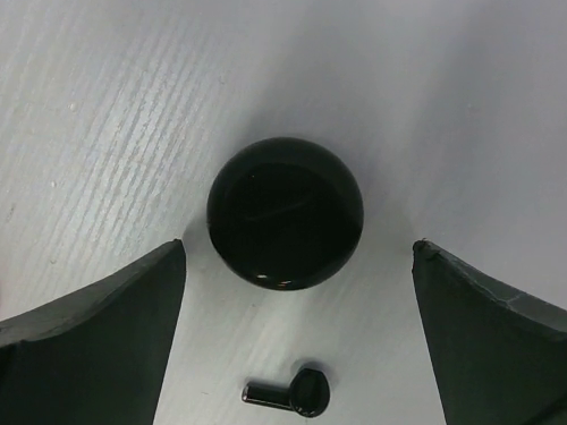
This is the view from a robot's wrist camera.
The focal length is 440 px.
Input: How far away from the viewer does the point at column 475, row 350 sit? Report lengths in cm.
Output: Approx. 9.5 centimetres.
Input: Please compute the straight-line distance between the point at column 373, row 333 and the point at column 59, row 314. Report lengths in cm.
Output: Approx. 11.2 centimetres.
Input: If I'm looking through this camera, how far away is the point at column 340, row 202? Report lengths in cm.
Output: Approx. 13.2 centimetres.
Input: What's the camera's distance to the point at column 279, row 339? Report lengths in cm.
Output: Approx. 16.6 centimetres.
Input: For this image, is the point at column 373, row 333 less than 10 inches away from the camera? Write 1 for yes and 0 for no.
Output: 1
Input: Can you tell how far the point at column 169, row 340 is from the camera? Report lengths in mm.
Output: Approx. 133 millimetres.
